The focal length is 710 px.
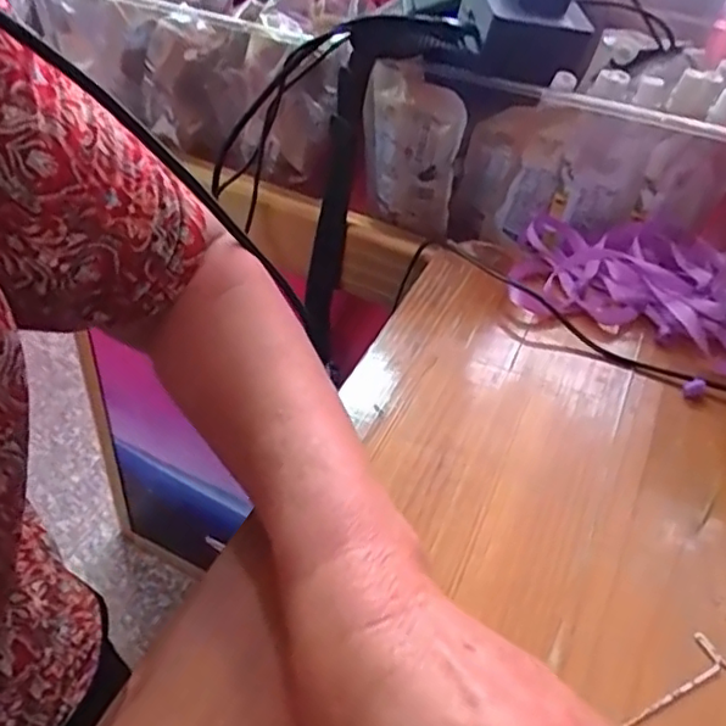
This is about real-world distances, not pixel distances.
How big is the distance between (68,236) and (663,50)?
507 millimetres

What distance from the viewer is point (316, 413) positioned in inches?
10.82

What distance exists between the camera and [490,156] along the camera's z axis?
54.3 cm

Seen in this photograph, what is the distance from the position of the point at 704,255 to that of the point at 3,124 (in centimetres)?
42.5

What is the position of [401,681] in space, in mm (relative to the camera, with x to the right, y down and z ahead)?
(10, 84, 187)

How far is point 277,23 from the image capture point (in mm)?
543

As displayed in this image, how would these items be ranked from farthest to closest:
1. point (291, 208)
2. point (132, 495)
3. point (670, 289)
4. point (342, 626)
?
point (132, 495), point (291, 208), point (670, 289), point (342, 626)

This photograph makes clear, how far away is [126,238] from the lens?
289mm

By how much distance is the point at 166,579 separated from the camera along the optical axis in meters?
1.10

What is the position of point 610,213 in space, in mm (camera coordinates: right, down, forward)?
(185, -111, 528)

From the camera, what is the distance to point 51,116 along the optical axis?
25.7cm

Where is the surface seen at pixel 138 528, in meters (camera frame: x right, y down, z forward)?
(-0.351, 0.258, 1.103)

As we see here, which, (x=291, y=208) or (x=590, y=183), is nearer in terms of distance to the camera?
(x=590, y=183)

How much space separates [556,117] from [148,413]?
0.63m

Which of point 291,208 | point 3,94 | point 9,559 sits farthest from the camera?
point 291,208

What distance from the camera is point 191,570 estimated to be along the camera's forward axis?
110.6 centimetres

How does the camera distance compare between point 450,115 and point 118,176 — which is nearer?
point 118,176

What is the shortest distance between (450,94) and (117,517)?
883mm

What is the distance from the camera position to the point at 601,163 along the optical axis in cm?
51.6

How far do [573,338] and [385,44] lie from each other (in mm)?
247

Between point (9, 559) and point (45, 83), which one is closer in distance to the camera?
point (45, 83)

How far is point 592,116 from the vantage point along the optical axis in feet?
1.61

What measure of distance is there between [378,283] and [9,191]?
35.9 centimetres
